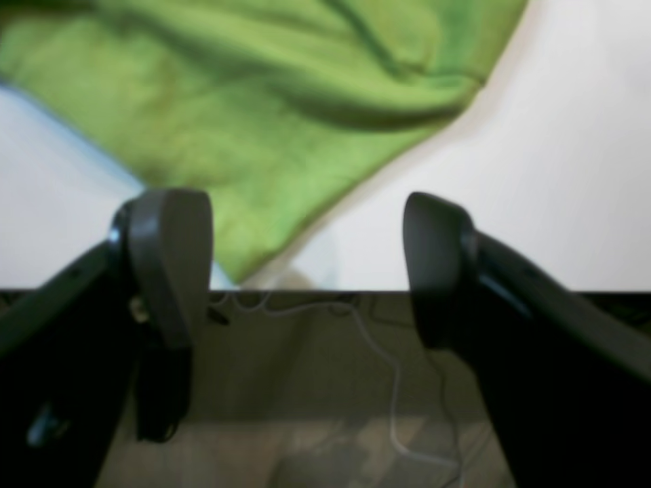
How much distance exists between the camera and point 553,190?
16.5cm

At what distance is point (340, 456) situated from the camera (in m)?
0.961

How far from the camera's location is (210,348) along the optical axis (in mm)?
869

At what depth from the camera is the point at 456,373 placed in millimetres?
995

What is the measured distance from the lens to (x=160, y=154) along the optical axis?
13.1 cm

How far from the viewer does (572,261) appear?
0.554ft

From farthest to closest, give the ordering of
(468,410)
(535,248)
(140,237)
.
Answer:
(468,410), (535,248), (140,237)

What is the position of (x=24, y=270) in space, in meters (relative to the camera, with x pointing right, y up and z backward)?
(-0.110, -0.010, -0.130)

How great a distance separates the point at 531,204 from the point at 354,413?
3.001 ft

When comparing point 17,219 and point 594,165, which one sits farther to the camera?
point 594,165

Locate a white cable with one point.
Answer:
(397, 379)

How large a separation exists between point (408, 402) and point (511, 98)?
3.146 feet

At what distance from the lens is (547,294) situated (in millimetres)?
68

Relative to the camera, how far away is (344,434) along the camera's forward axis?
95.8cm

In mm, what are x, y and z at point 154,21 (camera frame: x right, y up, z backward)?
(-61, 79, -129)

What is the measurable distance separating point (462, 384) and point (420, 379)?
118mm

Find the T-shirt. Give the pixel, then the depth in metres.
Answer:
(224, 123), 0.134 metres

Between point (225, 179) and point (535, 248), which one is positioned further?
point (535, 248)

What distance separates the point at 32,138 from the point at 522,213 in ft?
0.635
